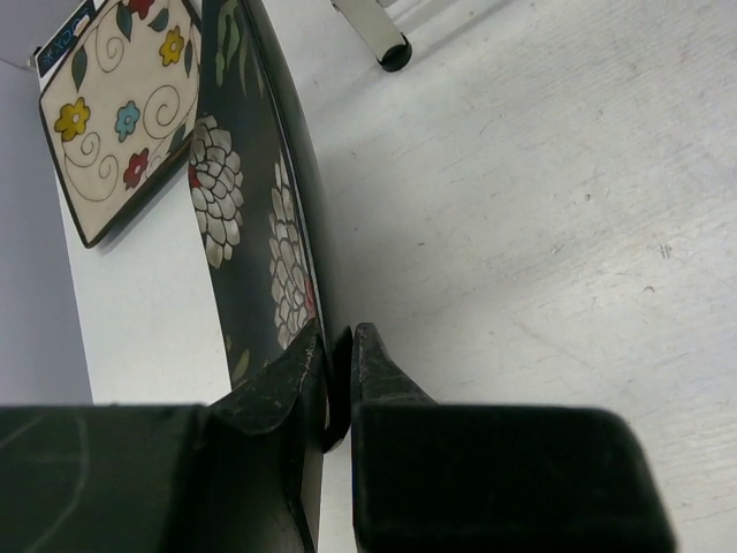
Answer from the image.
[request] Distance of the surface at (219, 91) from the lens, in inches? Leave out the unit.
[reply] 7.8
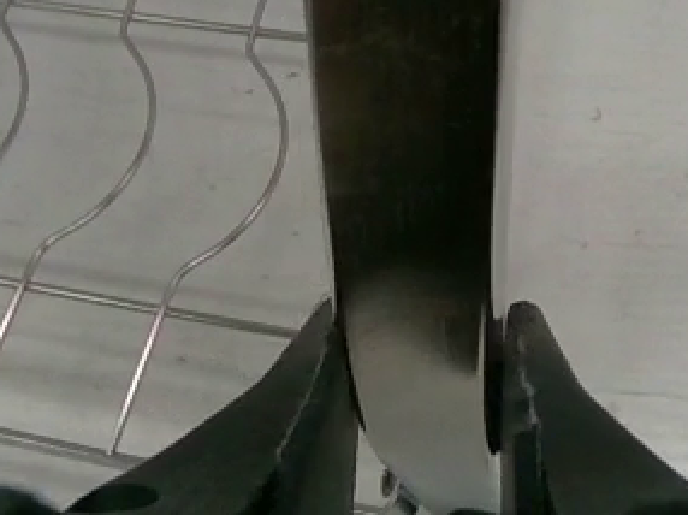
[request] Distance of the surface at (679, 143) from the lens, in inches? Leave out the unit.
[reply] 10.8
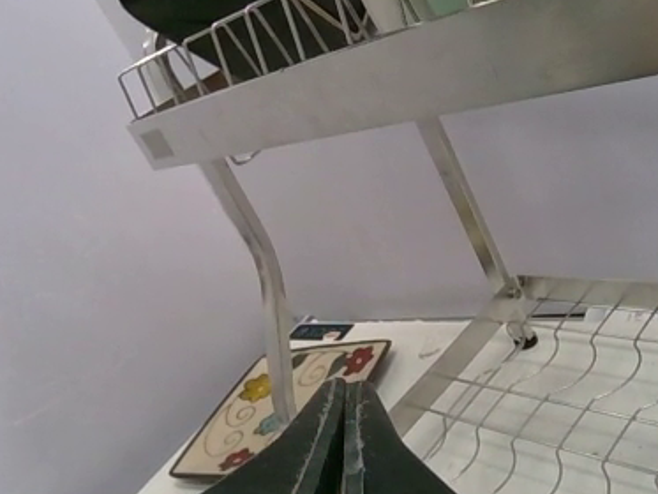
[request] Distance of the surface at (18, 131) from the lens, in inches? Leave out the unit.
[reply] 31.1
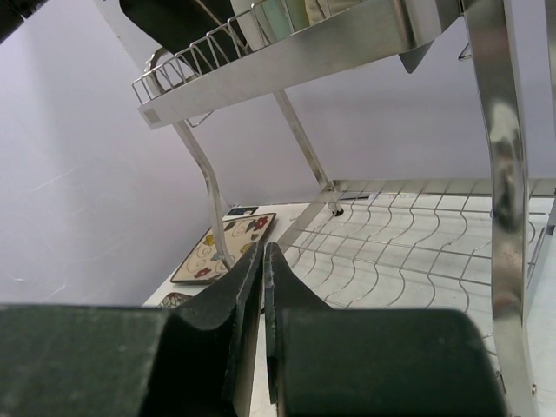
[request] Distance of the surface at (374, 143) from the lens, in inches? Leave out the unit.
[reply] 25.0
